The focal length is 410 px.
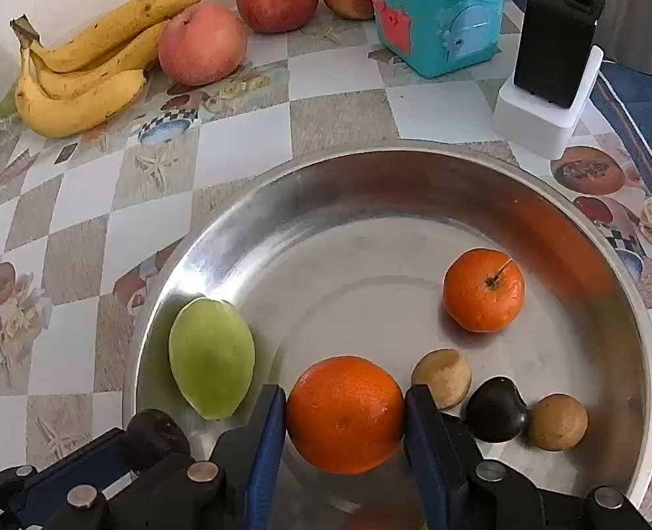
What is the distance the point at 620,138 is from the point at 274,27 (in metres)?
0.285

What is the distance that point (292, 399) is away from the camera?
118 mm

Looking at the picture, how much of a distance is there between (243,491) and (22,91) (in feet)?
1.398

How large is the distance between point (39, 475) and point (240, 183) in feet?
0.628

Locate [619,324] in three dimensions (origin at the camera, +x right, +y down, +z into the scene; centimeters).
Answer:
(12.7, 2.4, 14.1)

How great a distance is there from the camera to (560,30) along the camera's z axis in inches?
5.95

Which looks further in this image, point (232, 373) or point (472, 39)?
point (472, 39)

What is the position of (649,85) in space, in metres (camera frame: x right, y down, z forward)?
(0.264, -0.156, 0.230)

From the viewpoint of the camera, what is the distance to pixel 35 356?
218 millimetres

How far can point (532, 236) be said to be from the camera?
6.94 inches

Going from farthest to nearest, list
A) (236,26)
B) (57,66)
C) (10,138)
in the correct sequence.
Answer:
(10,138), (57,66), (236,26)

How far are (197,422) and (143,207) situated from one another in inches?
5.81

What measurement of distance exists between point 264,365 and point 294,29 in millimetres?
291

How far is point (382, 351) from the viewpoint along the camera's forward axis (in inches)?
7.14

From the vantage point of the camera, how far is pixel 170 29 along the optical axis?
263mm

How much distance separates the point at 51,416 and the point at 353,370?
0.207 metres

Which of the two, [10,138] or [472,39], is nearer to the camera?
[472,39]

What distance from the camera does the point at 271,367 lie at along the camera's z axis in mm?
187

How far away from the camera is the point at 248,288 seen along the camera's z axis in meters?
0.203

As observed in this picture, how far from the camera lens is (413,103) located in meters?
0.248

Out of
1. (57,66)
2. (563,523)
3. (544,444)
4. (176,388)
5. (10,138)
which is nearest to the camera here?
(563,523)

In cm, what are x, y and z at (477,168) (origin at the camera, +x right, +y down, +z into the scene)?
(7.2, -4.7, 18.1)

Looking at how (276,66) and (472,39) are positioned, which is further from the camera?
(276,66)
